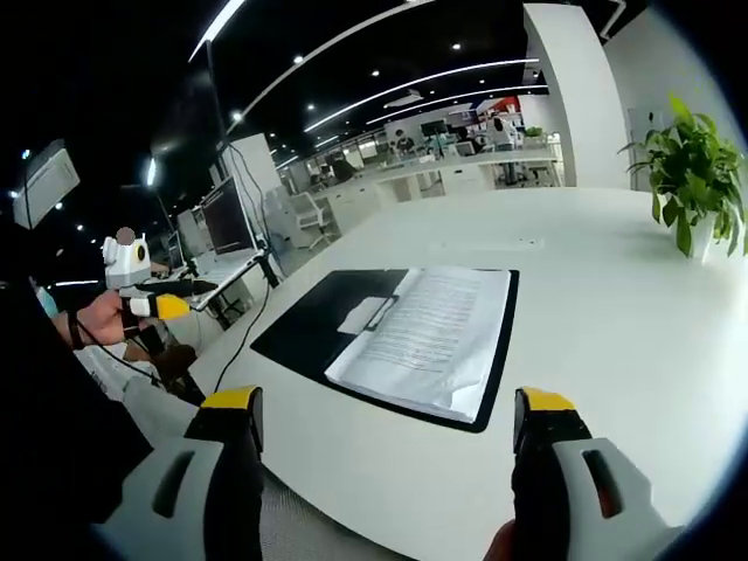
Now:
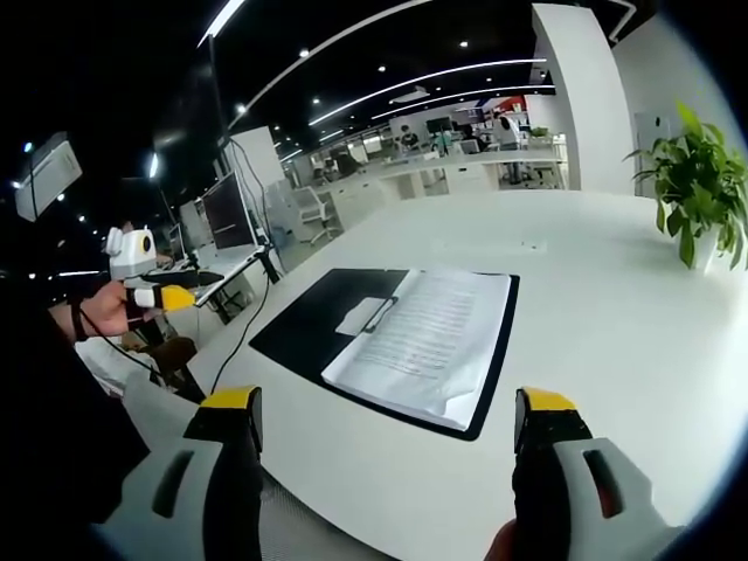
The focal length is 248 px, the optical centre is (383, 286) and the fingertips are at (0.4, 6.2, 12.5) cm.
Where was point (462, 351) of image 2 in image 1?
[466, 345]
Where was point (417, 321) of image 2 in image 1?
[419, 317]
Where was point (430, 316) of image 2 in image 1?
[432, 311]
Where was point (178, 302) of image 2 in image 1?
[173, 310]
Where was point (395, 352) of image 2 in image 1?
[398, 348]
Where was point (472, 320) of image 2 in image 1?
[474, 315]
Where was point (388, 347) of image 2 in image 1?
[391, 344]
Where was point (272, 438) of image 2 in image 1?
[274, 438]
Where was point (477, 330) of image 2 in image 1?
[479, 323]
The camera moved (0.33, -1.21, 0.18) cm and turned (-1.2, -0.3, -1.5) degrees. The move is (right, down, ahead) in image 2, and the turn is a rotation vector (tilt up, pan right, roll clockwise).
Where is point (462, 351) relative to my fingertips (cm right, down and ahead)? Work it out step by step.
In image 1: (466, 345)
Lens distortion: small
With the camera's turn undone = (466, 345) rotated by (1.2, 0.3, 1.5) degrees = (466, 342)
Shift in y = 342 - 351 = -9 px, too small to triangulate
Estimated depth ≈ 30.2 cm
Right of the camera ≈ 10.3 cm
Down from the camera ≈ 8.6 cm
Offset = (right, down, depth) - fingertips = (10.3, 8.6, 30.2) - (0.4, 6.2, 12.5) = (9.9, 2.4, 17.7) cm
Between the fingers? no
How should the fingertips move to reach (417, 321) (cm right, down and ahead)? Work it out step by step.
In image 1: (419, 317)
Lens distortion: small
With the camera's turn undone = (419, 317) rotated by (1.2, 0.3, 1.5) degrees = (419, 313)
Shift in y = 313 - 321 = -8 px, too small to triangulate
Estimated depth ≈ 38.2 cm
Right of the camera ≈ 5.4 cm
Down from the camera ≈ 5.6 cm
Offset = (right, down, depth) - fingertips = (5.4, 5.6, 38.2) - (0.4, 6.2, 12.5) = (5.0, -0.6, 25.7) cm
Between the fingers? no
